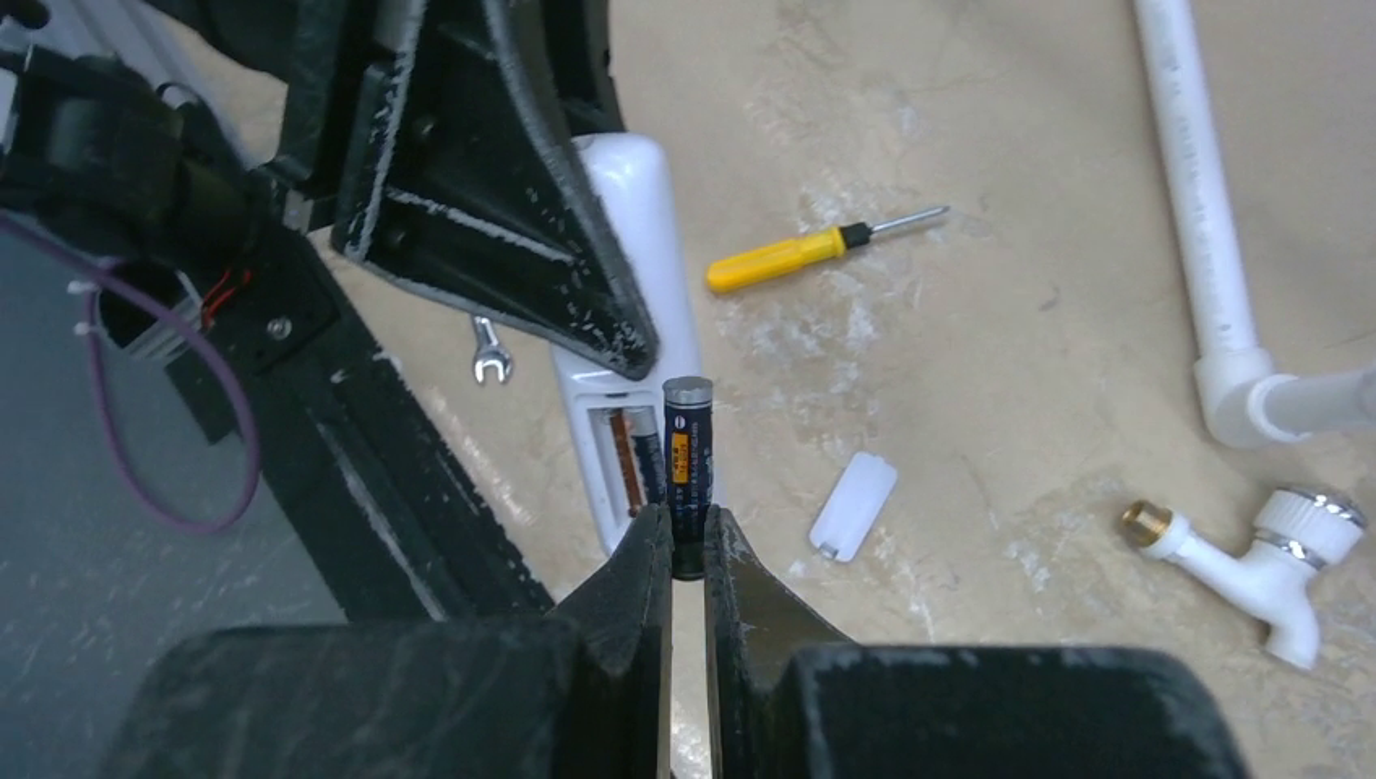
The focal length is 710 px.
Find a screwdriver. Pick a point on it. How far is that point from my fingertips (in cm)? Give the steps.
Where the fingertips would meet: pixel (692, 524), depth ≈ 14.8 cm
Screwdriver: pixel (766, 263), depth ≈ 40.8 cm
Ahead = object depth - fingertip depth = 40.8 - 14.8 = 26.0 cm
Right of the fingertips ≈ 4.0 cm
Down from the fingertips ≈ -10.4 cm
Total distance = √(ahead² + right² + down²) = √(26.0² + 4.0² + (-10.4)²) = 28.3 cm
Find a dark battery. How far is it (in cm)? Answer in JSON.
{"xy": [690, 388], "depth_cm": 14.1}
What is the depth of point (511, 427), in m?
0.427
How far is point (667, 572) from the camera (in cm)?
10.1
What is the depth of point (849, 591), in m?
0.392
